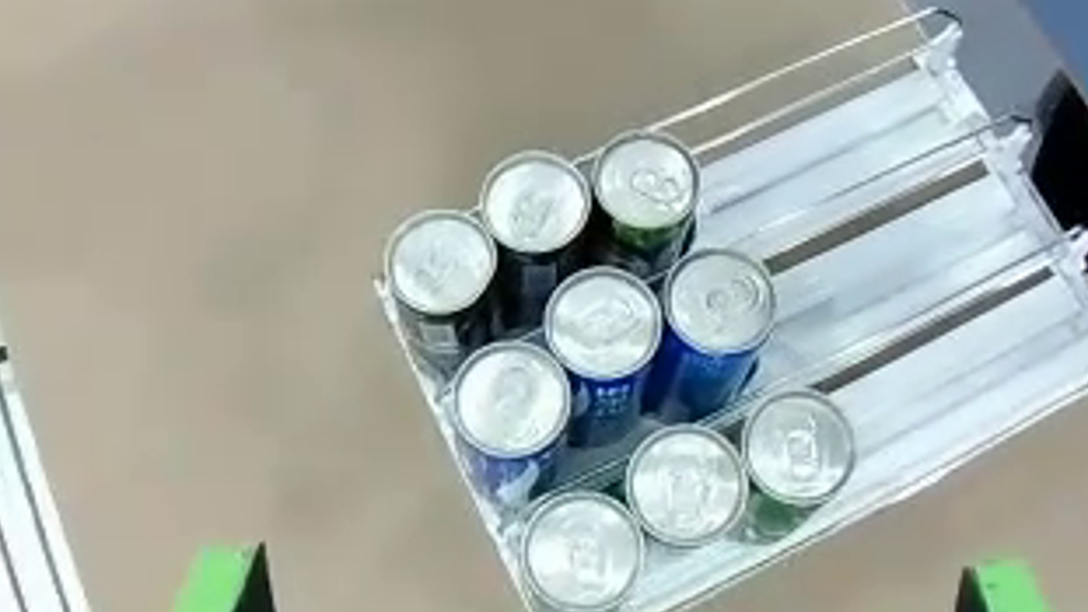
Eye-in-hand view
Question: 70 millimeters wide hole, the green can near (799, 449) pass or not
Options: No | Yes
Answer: Yes

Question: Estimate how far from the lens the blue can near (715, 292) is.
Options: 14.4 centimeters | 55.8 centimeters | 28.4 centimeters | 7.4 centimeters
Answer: 55.8 centimeters

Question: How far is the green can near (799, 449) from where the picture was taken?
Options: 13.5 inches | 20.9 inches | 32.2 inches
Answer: 20.9 inches

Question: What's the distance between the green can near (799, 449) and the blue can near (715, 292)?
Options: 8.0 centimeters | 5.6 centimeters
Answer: 8.0 centimeters

